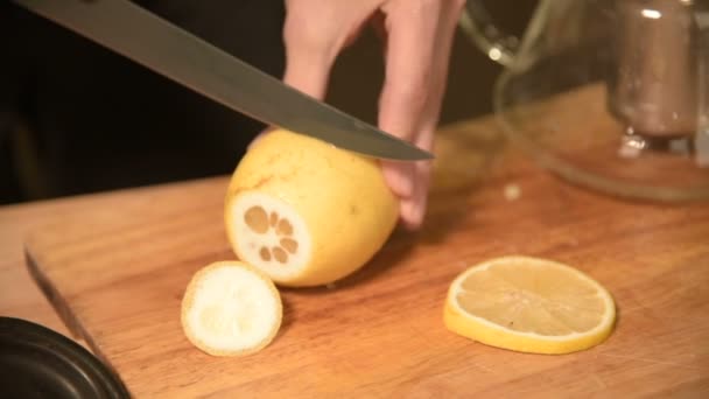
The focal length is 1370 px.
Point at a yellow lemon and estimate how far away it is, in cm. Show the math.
Location: (308, 209)
Edges: (226, 197), (394, 223)
Size in pixels = sqrt((394 - 226)^2 + (223 - 197)^2) = 170 px
Real size: about 6.4 cm
Distance = focal length * real size / size in pixels = 1370 * 6.4 / 170 = 51.6 cm
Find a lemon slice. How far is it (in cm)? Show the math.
Location: (530, 306)
Edges: (447, 298), (615, 314)
Size in pixels = sqrt((615 - 447)^2 + (314 - 298)^2) = 169 px
Real size: about 6.4 cm
Distance = focal length * real size / size in pixels = 1370 * 6.4 / 169 = 51.9 cm
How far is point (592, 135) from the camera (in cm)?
65.7
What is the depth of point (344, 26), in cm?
53.0
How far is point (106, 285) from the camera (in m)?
0.550
